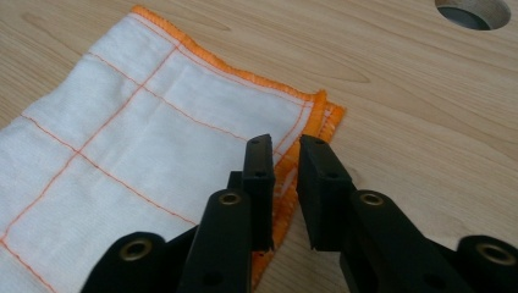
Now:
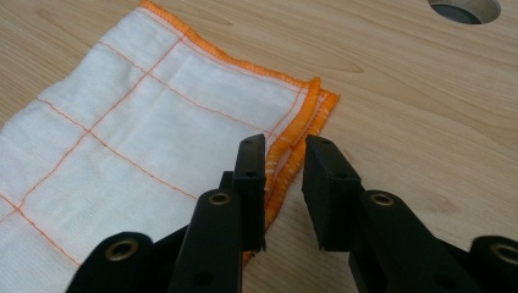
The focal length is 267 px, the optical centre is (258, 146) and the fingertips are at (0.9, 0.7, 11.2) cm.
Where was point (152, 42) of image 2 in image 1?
[145, 51]
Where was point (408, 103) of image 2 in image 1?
[418, 116]
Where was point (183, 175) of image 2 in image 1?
[183, 199]
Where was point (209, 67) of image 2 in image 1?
[208, 78]
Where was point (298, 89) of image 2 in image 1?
[303, 103]
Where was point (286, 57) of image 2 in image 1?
[289, 67]
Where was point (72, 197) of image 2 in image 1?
[61, 226]
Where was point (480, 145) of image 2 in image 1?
[494, 162]
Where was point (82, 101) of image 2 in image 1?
[70, 119]
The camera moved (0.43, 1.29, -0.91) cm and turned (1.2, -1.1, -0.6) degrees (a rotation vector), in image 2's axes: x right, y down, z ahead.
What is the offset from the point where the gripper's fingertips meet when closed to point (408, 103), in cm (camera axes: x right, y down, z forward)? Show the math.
In image 1: (418, 116)
Lens distortion: small
Without the rotation = (418, 116) rotated by (-1.2, 1.1, 0.6) degrees = (425, 123)
Parallax in y = 123 - 103 = 20 px
Pixels from centre = 123 - 146 = -23 px
Depth = (focal length * move down - pixels from centre * move ahead) / parallax = (267 * 1.29 - (-23) * (-0.91)) / 20 = (344.43 - 20.93) / 20 = 323.5 / 20 = 16.2 cm
Right of the camera = (x - centre x) * depth / focal length = (408 - 258) * 16.2 / 267 = 9.1 cm
Down from the camera = (y - centre y) * depth / focal length = (103 - 146) * 16.2 / 267 = -2.6 cm
From the fingertips = (right, down, depth) - fingertips = (9.1, -2.6, 16.2) - (0.9, 0.7, 11.2) = (8.2, -3.3, 5.0) cm
Would closing now pinch that exact spot? no
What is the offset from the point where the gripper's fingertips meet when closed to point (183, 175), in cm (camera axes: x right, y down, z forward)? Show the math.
In image 1: (183, 199)
Lens distortion: small
Without the rotation = (183, 199) rotated by (-1.2, 1.1, 0.6) degrees = (188, 204)
Parallax in y = 204 - 175 = 29 px
Pixels from centre = 204 - 146 = 58 px
Depth = (focal length * move down - pixels from centre * move ahead) / parallax = (267 * 1.29 - 58 * (-0.91)) / 29 = (344.43 - (-52.78)) / 29 = 397.21 / 29 = 13.7 cm
Right of the camera = (x - centre x) * depth / focal length = (183 - 258) * 13.7 / 267 = -3.8 cm
Down from the camera = (y - centre y) * depth / focal length = (175 - 146) * 13.7 / 267 = 1.5 cm
From the fingertips = (right, down, depth) - fingertips = (-3.8, 1.5, 13.7) - (0.9, 0.7, 11.2) = (-4.7, 0.8, 2.5) cm
Would closing now pinch that exact spot? no
